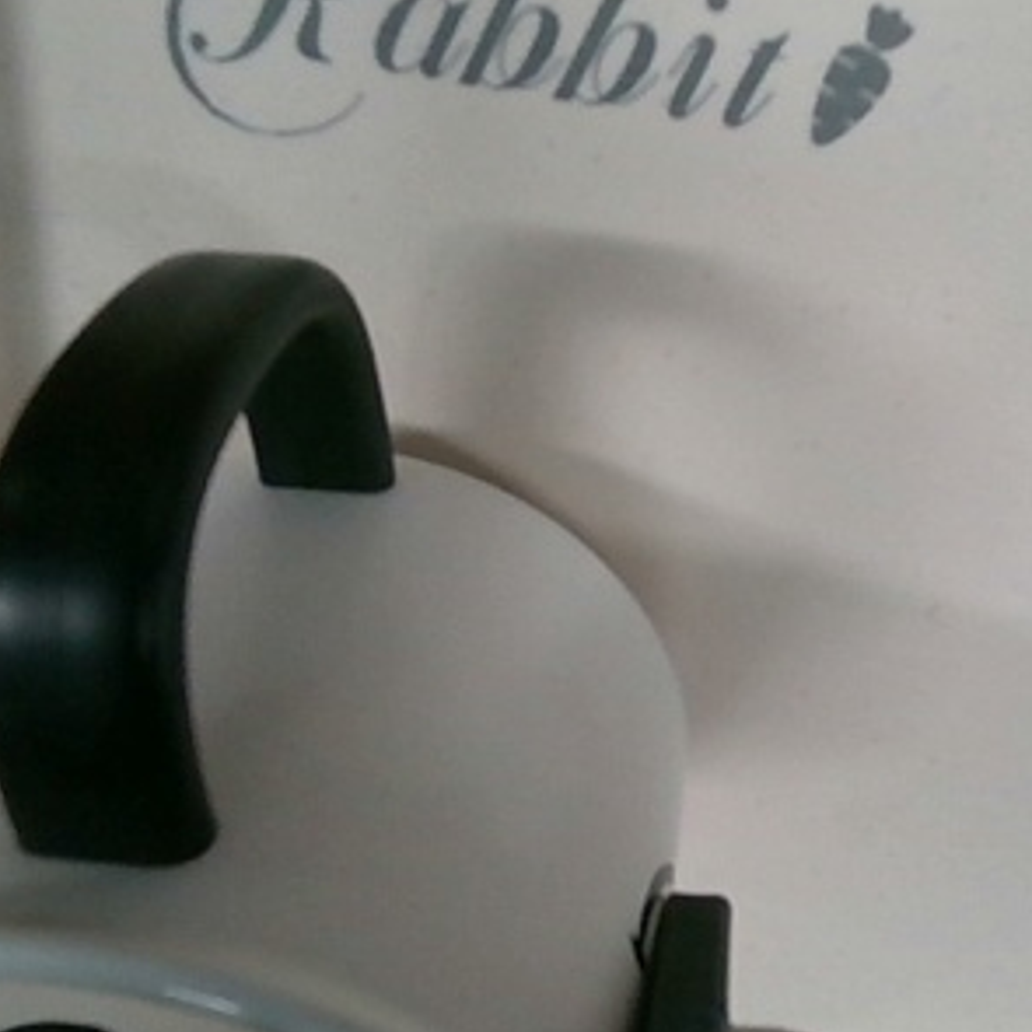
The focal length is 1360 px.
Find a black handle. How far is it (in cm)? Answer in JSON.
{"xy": [215, 337], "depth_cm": 11.2}
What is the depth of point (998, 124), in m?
0.156
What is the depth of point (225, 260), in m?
0.124
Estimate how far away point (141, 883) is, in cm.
11.0
